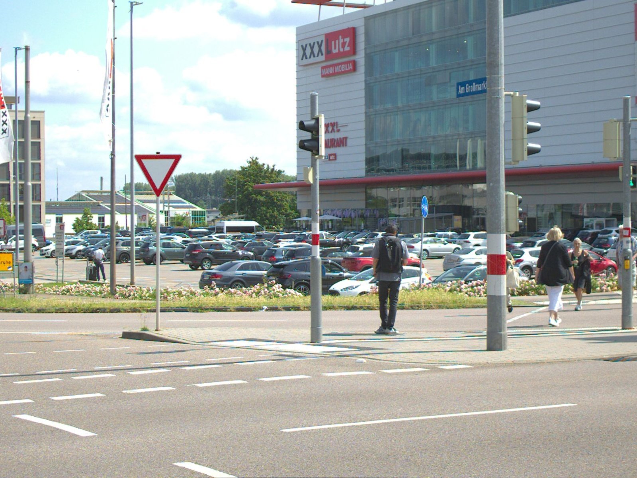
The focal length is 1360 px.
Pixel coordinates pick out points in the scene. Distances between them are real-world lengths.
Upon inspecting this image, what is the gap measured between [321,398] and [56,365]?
574cm

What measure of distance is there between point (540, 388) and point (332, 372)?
264cm

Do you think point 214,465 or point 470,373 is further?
point 470,373

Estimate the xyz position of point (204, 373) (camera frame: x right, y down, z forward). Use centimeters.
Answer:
(-125, 146, 1493)

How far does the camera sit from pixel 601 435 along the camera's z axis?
9.60 metres

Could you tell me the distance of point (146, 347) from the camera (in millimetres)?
20028

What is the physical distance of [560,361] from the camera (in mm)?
15395

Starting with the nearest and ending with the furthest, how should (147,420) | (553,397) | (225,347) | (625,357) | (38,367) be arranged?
(147,420), (553,397), (625,357), (38,367), (225,347)

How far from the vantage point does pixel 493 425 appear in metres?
10.3

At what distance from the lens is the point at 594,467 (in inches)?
331

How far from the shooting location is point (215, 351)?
18356 millimetres

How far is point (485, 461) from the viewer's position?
341 inches

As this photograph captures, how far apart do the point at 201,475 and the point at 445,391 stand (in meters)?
4.52

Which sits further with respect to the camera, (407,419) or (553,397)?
(553,397)

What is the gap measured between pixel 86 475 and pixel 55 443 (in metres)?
1.38

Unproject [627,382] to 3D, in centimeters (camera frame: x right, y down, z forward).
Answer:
(299, 138, 1328)

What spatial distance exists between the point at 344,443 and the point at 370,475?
1284mm

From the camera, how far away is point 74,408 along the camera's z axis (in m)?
12.2

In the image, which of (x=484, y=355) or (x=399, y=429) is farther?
(x=484, y=355)

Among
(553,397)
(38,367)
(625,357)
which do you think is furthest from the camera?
(38,367)

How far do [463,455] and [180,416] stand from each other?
10.3 feet

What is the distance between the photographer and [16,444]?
32.9 feet

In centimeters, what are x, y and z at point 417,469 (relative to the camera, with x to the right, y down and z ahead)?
(61, 143, 851)
